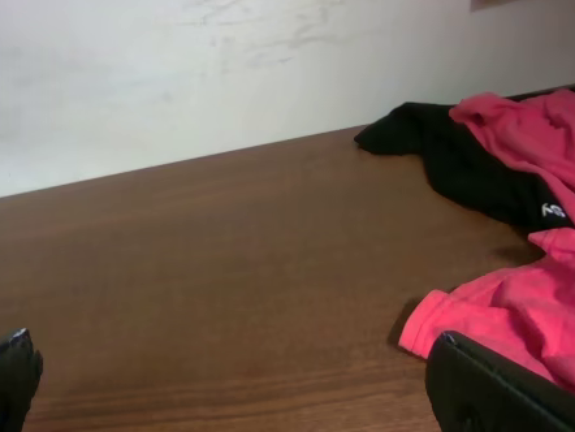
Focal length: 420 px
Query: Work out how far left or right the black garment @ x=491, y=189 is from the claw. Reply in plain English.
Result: The side offset from the fingertips to the black garment @ x=491, y=189 works out to 23.7 centimetres right.
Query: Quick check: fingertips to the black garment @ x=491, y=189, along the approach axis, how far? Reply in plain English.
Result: The axial distance from the jaws to the black garment @ x=491, y=189 is 28.4 centimetres.
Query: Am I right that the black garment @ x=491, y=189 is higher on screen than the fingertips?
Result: Yes.
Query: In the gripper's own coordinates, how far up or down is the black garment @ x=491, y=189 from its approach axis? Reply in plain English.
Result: The gripper's vertical error to the black garment @ x=491, y=189, expressed in its own frame, is 8.3 centimetres down.
